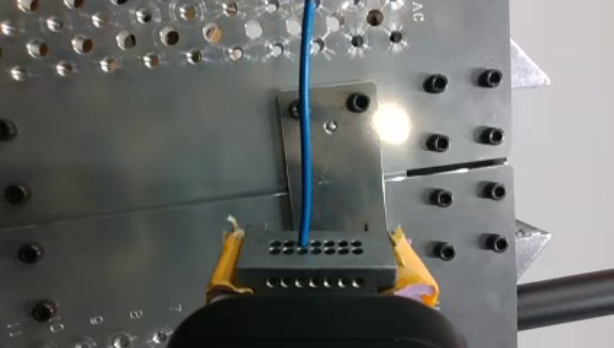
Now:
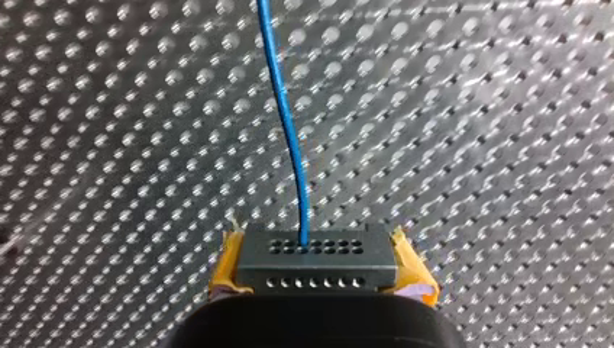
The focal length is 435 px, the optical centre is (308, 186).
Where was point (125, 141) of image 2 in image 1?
out of view
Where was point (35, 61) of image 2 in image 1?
out of view
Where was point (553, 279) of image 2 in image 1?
out of view
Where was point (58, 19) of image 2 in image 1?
out of view
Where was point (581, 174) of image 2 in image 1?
out of view
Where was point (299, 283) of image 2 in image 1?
moved
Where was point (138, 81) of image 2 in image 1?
out of view
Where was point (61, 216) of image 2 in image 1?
out of view
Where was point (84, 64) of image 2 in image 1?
out of view
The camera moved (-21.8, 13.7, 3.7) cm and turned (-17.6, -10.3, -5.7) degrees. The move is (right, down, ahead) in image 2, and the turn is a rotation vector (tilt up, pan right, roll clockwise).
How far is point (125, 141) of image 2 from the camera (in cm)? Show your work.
Match in image 1: out of view, so can't triangulate
Depth by eye ≈ 29.9 cm
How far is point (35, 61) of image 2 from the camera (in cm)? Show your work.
Match in image 1: out of view, so can't triangulate
Depth by eye ≈ 27.7 cm
